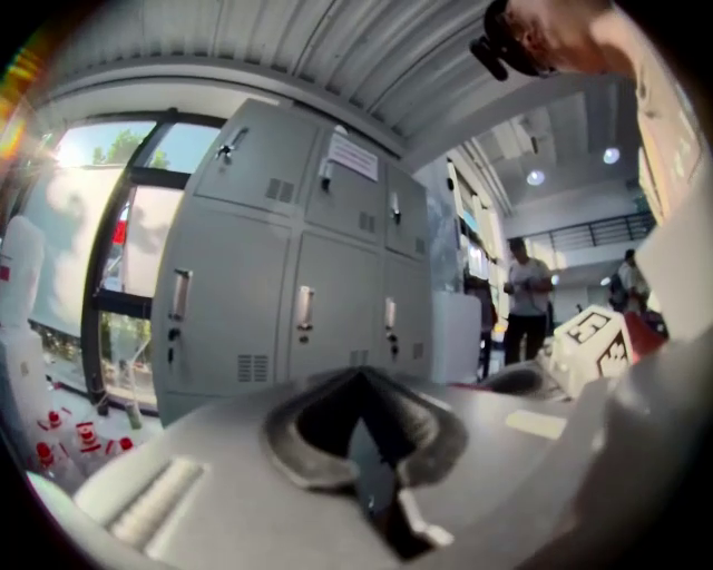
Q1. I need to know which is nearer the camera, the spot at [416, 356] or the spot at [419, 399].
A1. spot at [419, 399]

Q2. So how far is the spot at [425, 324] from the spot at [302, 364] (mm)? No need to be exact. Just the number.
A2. 524

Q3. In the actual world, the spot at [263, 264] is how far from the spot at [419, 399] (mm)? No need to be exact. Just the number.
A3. 401

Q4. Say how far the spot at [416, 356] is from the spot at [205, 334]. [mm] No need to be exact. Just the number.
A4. 693

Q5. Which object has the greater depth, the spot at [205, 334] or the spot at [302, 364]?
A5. spot at [302, 364]

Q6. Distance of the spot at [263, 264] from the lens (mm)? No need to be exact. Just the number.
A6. 362

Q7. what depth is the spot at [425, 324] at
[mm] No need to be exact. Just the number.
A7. 688

